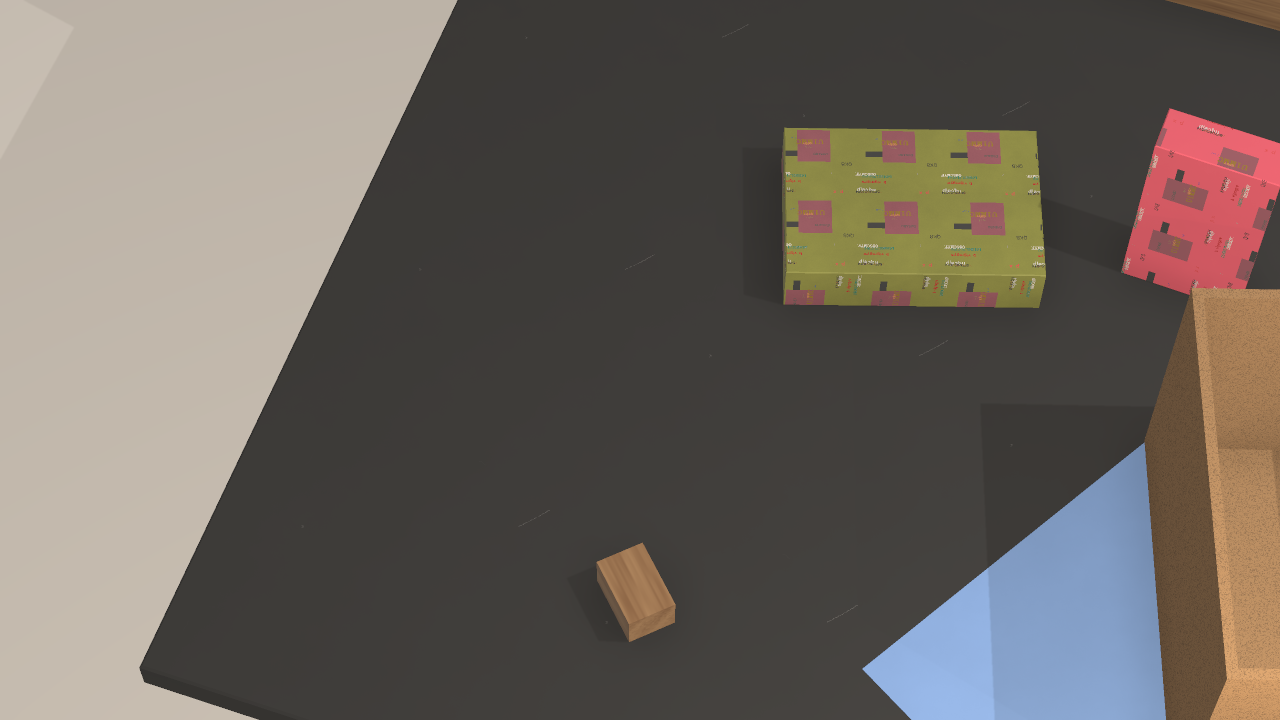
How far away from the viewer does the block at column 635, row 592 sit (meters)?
2.11 metres
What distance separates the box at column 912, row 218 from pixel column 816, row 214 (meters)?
0.08 metres
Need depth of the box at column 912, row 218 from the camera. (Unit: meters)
2.26 metres
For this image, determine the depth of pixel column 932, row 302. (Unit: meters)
2.27 metres
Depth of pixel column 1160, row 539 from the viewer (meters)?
2.13 metres
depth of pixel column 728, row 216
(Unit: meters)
2.32 metres
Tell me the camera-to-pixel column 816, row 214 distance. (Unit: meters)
2.26 metres
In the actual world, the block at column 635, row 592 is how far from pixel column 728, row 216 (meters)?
0.36 metres
